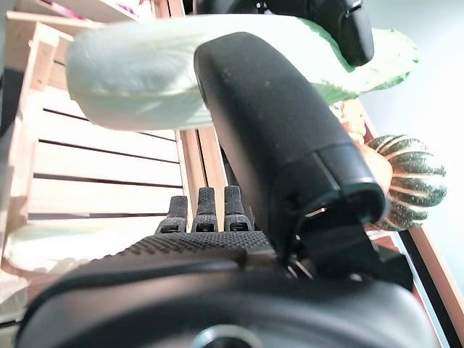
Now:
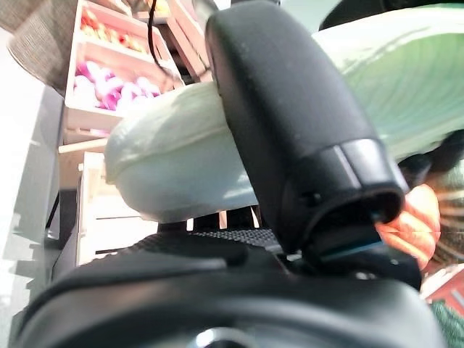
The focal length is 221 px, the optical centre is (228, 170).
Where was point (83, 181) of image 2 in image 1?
[30, 54]
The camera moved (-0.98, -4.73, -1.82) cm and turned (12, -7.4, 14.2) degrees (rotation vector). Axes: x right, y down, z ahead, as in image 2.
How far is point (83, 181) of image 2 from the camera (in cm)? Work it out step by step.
In image 1: (30, 54)
Lens distortion: small
Without the rotation = (30, 54) rotated by (-12, 7.4, -14.2) degrees = (72, 155)
Parallax in y = 155 - 181 = -26 px
Pixels from centre = 155 - 170 = -15 px
Depth = (focal length * move down - pixels from centre * move ahead) / parallax = (221 * (-4.73) - (-15) * (-1.82)) / (-26) = (-1045.33 - 27.3) / (-26) = -1072.63 / (-26) = 41.3 cm
